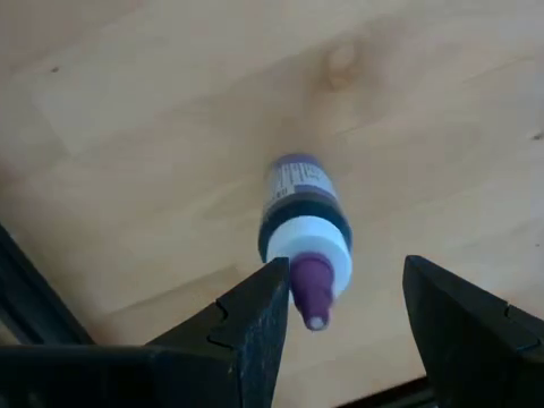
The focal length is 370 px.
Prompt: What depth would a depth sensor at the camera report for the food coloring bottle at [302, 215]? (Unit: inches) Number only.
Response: 4.8

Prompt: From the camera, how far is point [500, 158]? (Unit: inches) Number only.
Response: 7.8

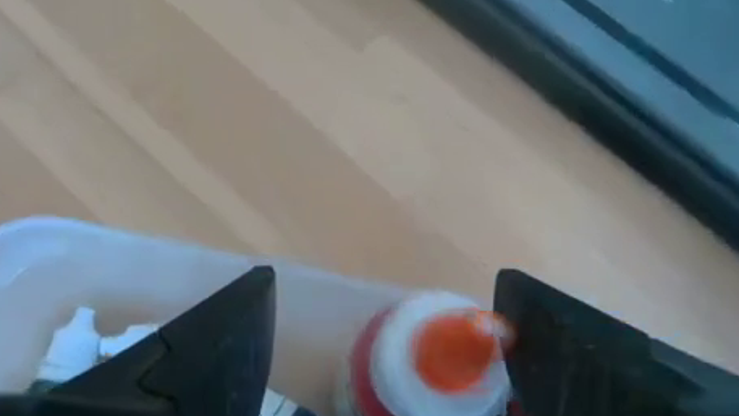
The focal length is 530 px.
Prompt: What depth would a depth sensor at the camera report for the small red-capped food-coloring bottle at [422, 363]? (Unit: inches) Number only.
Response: 4.0

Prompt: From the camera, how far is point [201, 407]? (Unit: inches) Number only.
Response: 2.5

